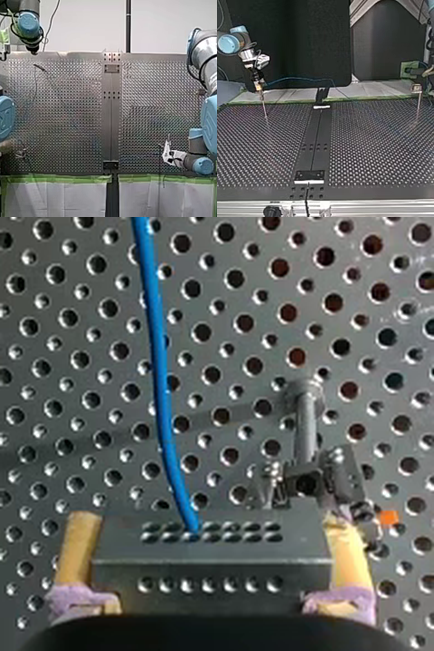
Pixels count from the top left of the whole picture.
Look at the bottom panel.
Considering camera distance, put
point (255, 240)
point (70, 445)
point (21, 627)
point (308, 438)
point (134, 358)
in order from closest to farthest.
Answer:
1. point (308, 438)
2. point (255, 240)
3. point (134, 358)
4. point (70, 445)
5. point (21, 627)

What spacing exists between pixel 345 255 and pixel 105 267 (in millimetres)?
107

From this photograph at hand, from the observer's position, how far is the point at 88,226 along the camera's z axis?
1.002 ft

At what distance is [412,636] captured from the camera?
333 millimetres

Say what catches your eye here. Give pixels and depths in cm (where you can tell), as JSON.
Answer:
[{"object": "blue cable", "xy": [157, 342]}, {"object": "clip", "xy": [303, 458], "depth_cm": 21.2}, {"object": "grey perforated connector", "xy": [205, 549]}]

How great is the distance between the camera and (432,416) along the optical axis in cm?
30.4

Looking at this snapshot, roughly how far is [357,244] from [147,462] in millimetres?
139

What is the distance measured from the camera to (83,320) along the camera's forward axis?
312mm

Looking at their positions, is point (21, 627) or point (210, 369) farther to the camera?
point (21, 627)

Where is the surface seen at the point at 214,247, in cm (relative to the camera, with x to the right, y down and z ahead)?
(-0.1, -8.2, 29.7)

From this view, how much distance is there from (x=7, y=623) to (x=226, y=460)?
0.152m

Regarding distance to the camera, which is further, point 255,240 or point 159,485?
point 159,485

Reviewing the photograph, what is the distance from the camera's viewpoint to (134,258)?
0.307 m

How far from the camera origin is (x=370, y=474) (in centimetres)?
32.1

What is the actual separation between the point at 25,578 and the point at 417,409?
0.215 metres

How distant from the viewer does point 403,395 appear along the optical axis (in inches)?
11.95

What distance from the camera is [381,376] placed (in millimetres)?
302

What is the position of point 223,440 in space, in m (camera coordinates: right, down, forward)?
(0.003, 0.003, 0.319)
